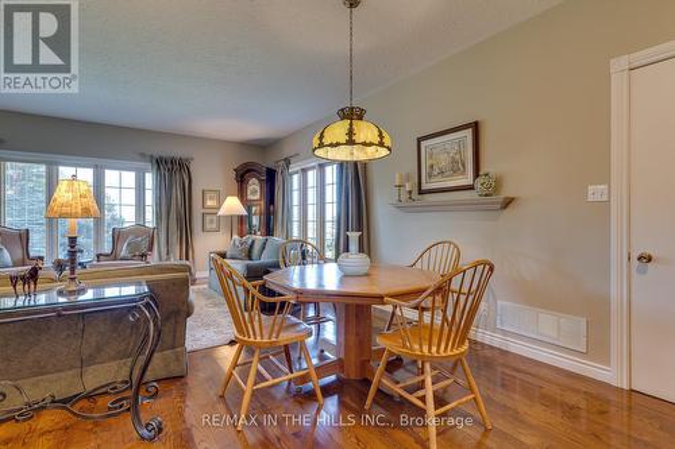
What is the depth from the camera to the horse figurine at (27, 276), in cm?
186.0
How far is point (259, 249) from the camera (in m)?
4.992
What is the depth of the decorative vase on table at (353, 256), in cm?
231.2
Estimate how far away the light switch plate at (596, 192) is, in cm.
229.7
